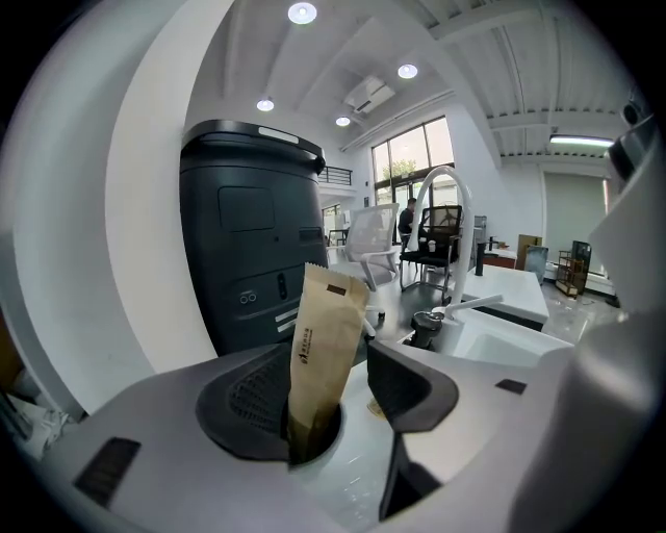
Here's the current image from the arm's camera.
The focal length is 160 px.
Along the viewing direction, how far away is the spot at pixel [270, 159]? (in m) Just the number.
0.39
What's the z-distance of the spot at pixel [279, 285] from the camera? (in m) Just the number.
0.48
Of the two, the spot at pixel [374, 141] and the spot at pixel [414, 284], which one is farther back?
spot at pixel [374, 141]
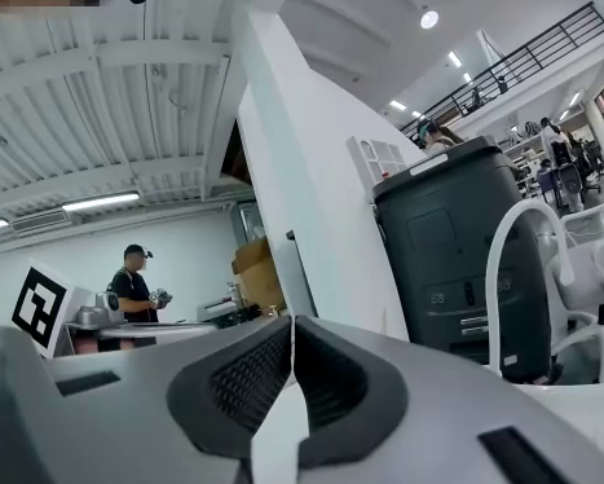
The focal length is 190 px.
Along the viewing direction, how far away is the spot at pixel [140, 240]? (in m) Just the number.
3.05
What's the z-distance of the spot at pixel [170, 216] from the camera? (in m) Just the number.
3.31
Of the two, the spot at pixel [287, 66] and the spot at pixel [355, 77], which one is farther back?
spot at pixel [355, 77]
